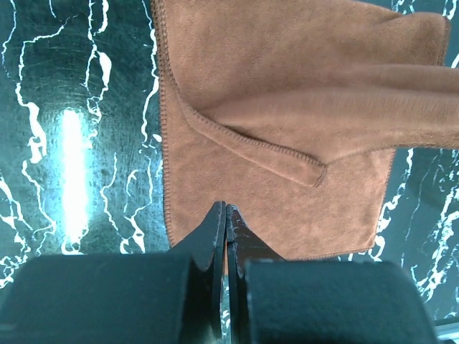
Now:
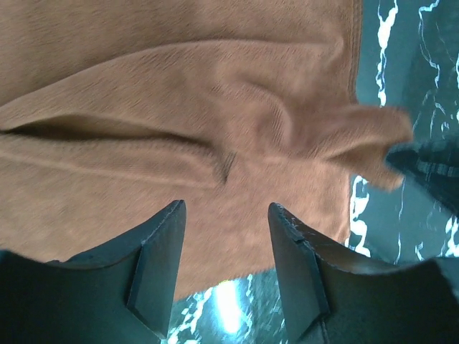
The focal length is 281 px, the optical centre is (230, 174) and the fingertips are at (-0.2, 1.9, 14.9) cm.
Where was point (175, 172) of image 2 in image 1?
[292, 172]
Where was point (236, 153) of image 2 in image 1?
[326, 167]
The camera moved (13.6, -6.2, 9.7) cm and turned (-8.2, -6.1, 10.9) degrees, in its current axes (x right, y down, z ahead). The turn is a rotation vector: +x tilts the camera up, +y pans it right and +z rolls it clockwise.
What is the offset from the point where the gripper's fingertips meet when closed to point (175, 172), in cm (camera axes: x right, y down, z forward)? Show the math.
In image 1: (292, 172)
Lens distortion: small
With the camera's turn undone = (292, 172) rotated by (8.2, 6.1, -10.9) degrees = (320, 116)
Parallax in x = 320 - 175 = 145 px
Pixels from centre = 320 - 230 = 90 px
Depth = (focal length * move right - pixels from centre * move ahead) / parallax = (281 * 13.6 - 90 * 9.7) / 145 = (3821.6 - 873) / 145 = 2948.6 / 145 = 20.3 cm
Right of the camera = (x - centre x) * depth / focal length = (175 - 230) * 20.3 / 281 = -4.0 cm
Down from the camera = (y - centre y) * depth / focal length = (172 - 174) * 20.3 / 281 = -0.1 cm
From the fingertips = (right, down, depth) - fingertips = (-4.0, -0.1, 20.3) - (-0.2, 1.9, 14.9) = (-3.8, -2.0, 5.4) cm
Between the fingers? no
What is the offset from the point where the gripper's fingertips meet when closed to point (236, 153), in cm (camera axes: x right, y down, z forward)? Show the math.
In image 1: (326, 167)
Lens distortion: small
With the camera's turn undone = (326, 167) rotated by (8.2, 6.1, -10.9) degrees = (356, 103)
Parallax in x = 356 - 236 = 120 px
Pixels from centre = 356 - 230 = 126 px
Depth = (focal length * move right - pixels from centre * move ahead) / parallax = (281 * 13.6 - 126 * 9.7) / 120 = (3821.6 - 1222.2) / 120 = 2599.4 / 120 = 21.7 cm
Right of the camera = (x - centre x) * depth / focal length = (236 - 230) * 21.7 / 281 = 0.5 cm
Down from the camera = (y - centre y) * depth / focal length = (153 - 174) * 21.7 / 281 = -1.6 cm
From the fingertips = (right, down, depth) - fingertips = (0.5, -1.6, 21.7) - (-0.2, 1.9, 14.9) = (0.7, -3.5, 6.8) cm
Between the fingers? no
